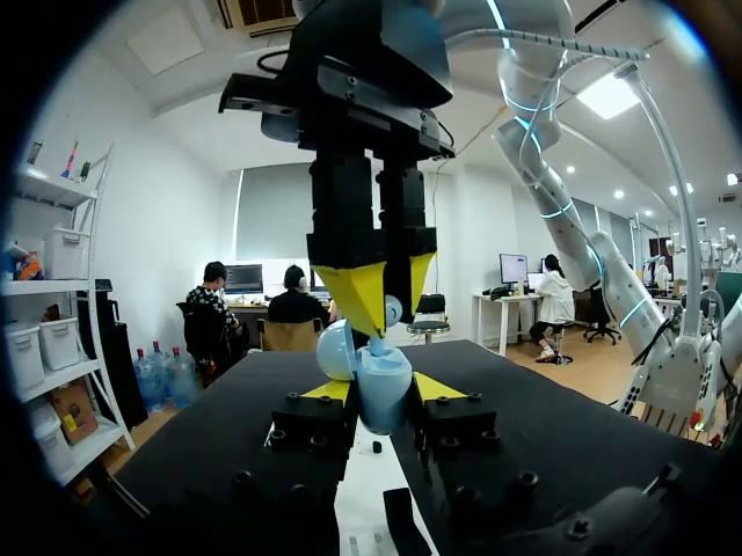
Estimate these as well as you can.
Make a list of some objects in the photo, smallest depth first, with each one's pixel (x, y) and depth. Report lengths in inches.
1. office chair: [275, 336]; 59.4 in
2. office chair: [205, 331]; 61.5 in
3. round stool: [427, 328]; 74.3 in
4. office chair: [435, 304]; 81.5 in
5. white desk: [506, 302]; 89.3 in
6. computer monitor: [247, 278]; 96.8 in
7. computer monitor: [514, 268]; 102.7 in
8. computer monitor: [535, 280]; 104.3 in

